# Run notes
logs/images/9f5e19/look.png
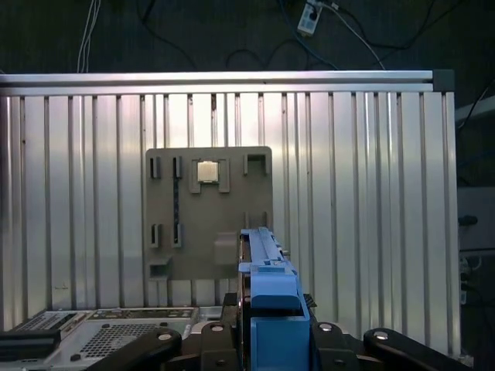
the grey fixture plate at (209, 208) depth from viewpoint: 1.7 ft.
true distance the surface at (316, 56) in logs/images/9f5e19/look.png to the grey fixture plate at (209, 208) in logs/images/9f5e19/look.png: 3.8 ft.
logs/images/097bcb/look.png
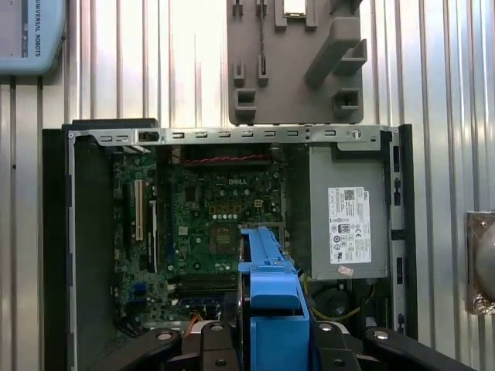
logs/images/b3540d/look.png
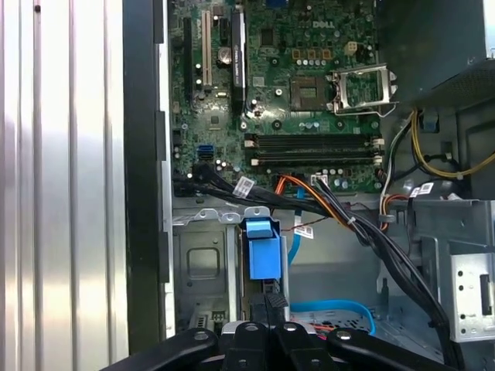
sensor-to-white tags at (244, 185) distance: 0.9 ft.
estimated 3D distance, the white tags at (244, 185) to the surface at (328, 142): 0.4 ft.
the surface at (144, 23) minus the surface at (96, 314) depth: -0.5 ft.
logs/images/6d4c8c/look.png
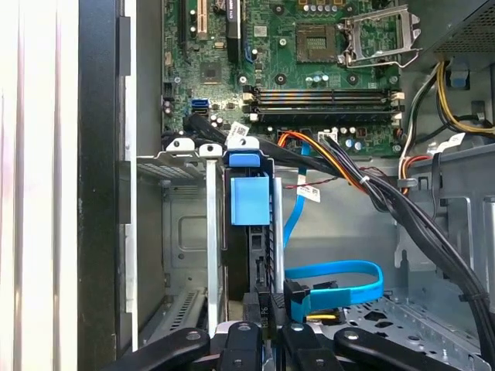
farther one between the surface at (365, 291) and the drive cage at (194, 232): The drive cage at (194, 232).
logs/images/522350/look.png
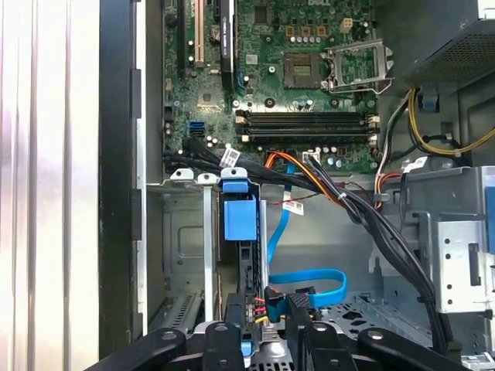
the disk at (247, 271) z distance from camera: 0.7 ft.
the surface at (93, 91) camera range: 1.2 ft.
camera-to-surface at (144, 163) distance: 0.6 ft.
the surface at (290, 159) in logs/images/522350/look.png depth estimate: 1.0 ft.
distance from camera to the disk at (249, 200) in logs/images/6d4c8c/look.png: 0.5 ft.
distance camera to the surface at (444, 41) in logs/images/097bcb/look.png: 1.6 ft.
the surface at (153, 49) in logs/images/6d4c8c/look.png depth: 0.9 ft.
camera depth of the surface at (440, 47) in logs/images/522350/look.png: 0.8 ft.
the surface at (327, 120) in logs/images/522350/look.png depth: 1.1 ft.
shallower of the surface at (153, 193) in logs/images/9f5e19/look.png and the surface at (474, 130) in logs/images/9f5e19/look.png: The surface at (153, 193) in logs/images/9f5e19/look.png.
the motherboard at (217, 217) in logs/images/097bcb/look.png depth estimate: 1.5 ft.
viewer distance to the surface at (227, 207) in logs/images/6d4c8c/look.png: 0.6 ft.
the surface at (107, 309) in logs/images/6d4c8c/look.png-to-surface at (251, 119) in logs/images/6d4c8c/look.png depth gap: 0.5 ft.
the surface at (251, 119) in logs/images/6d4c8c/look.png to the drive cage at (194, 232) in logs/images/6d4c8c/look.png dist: 0.4 ft.
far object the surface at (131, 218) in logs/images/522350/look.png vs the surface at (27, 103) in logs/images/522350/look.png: The surface at (27, 103) in logs/images/522350/look.png.
